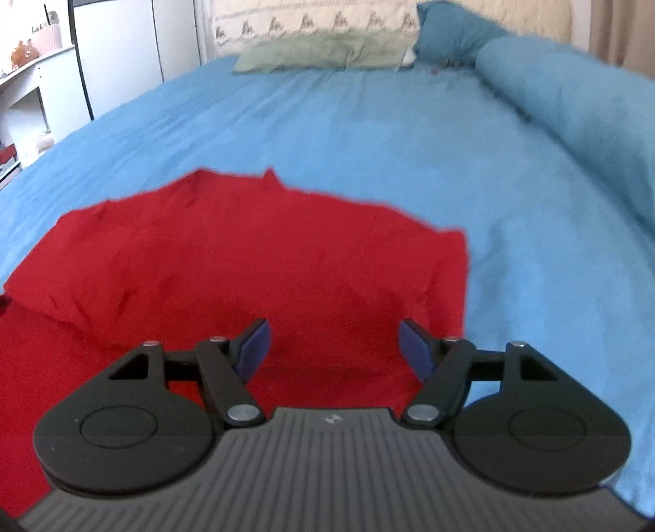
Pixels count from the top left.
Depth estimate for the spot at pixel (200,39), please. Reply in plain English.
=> Relative to the camera, the spot at pixel (200,39) sits at a depth of 121.3 cm.
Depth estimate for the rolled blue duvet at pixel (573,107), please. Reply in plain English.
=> Relative to the camera, the rolled blue duvet at pixel (573,107) sits at a depth of 31.6 cm.
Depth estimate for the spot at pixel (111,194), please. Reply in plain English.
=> Relative to the camera, the spot at pixel (111,194) sits at a depth of 27.9 cm.
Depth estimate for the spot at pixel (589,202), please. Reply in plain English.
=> Relative to the camera, the spot at pixel (589,202) sits at a depth of 23.3 cm.
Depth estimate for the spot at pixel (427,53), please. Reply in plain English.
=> Relative to the camera, the spot at pixel (427,53) sits at a depth of 91.8 cm.
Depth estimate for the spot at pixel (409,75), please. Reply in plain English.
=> Relative to the camera, the spot at pixel (409,75) sits at a depth of 73.0 cm.
